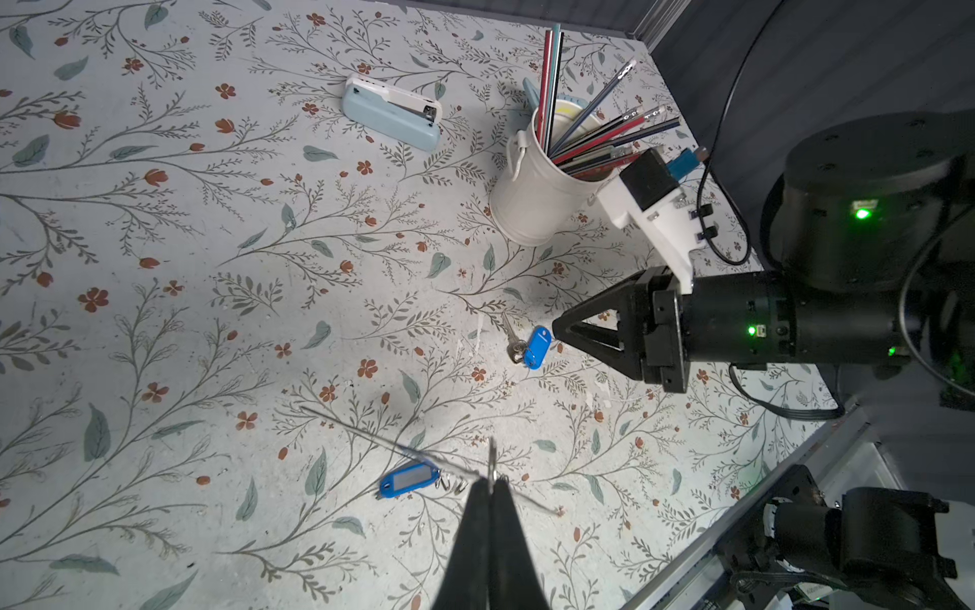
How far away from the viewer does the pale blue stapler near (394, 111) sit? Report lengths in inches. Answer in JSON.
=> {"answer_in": 14.4}
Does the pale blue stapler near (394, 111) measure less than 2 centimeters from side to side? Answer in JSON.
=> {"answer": false}
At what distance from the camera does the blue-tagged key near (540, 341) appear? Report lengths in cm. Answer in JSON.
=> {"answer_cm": 36.8}
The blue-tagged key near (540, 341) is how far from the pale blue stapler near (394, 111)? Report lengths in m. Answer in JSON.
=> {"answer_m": 0.279}
